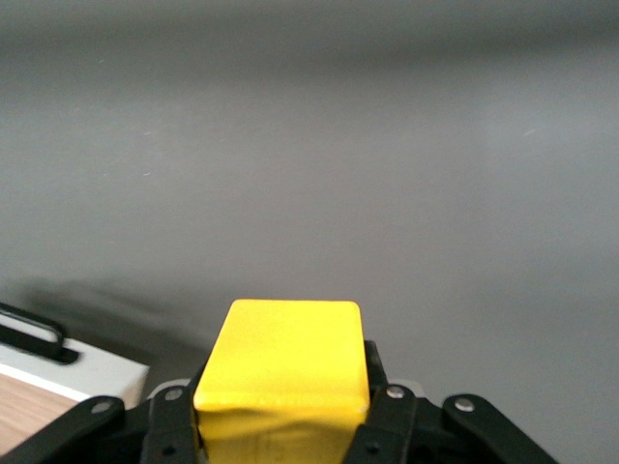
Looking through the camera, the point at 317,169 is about 50.5 cm away.
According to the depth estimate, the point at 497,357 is 52.3 cm from the camera.
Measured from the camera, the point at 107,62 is 50.5 cm away.
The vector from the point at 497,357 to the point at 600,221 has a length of 22.7 cm.
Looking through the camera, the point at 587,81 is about 46.8 cm away.
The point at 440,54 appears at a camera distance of 47.5 cm.
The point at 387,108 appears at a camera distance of 48.8 cm.
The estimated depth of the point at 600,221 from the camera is 48.9 cm.
